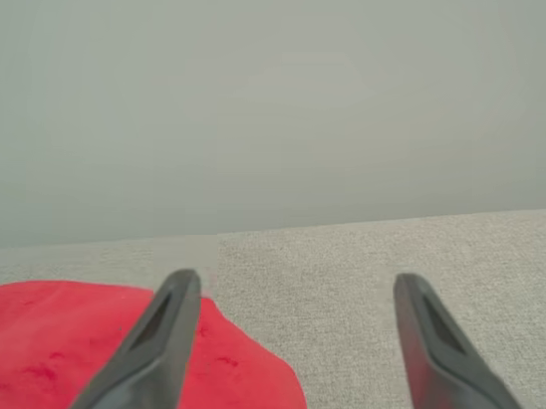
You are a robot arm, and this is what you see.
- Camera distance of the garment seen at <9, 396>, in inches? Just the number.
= 6.8
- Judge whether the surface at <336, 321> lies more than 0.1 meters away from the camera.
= yep
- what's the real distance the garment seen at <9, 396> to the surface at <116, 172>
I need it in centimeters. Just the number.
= 46.2
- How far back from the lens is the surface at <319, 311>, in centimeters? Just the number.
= 30.2
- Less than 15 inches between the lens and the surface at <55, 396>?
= yep
